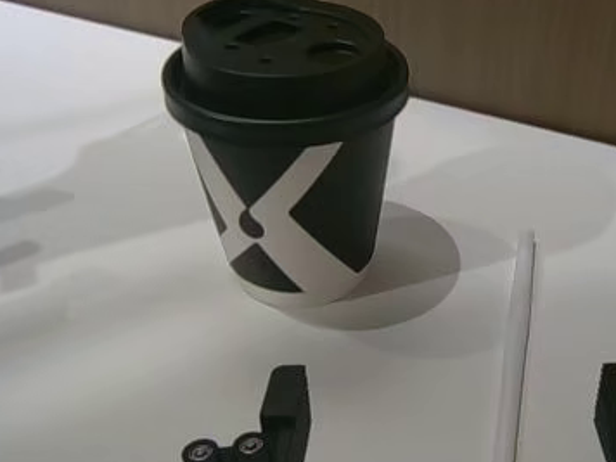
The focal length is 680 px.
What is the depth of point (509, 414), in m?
0.26
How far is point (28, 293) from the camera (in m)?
0.30
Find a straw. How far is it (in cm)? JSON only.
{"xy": [514, 348], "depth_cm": 29.0}
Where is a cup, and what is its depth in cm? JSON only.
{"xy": [288, 139], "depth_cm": 22.8}
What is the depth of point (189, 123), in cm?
23.2
